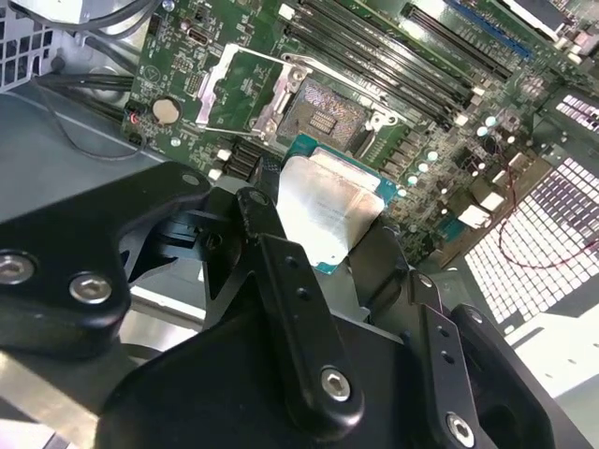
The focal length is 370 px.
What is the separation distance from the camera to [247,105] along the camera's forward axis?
11.45 inches

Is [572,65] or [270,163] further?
[572,65]

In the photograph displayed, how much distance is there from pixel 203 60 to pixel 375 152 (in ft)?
0.50

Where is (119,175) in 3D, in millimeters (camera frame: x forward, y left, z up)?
(275, 133, 35)

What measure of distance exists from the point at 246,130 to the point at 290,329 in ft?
0.84

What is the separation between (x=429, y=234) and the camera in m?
0.36

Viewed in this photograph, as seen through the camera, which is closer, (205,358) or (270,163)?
(205,358)

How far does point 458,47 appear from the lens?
254 mm

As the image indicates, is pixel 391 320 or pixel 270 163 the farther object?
pixel 270 163

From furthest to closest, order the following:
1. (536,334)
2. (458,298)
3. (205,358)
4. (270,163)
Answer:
(458,298) > (536,334) > (270,163) > (205,358)

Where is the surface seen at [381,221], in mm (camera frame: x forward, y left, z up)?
(145, -32, 1)

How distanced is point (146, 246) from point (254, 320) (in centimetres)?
4.1

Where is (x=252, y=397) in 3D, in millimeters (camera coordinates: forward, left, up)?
(61, 7, -29)

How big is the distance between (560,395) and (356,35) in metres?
0.61

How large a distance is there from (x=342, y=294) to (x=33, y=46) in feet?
0.95

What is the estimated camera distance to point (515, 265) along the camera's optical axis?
0.900ft

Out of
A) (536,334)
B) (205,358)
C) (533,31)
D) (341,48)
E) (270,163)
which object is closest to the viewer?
(205,358)

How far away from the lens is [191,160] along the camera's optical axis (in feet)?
1.05

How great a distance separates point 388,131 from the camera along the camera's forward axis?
11.81 inches

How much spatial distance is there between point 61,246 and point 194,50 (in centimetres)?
24.5

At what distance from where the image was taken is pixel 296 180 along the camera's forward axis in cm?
13.7

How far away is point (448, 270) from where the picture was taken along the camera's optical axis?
1.083ft

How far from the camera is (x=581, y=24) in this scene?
0.25 metres
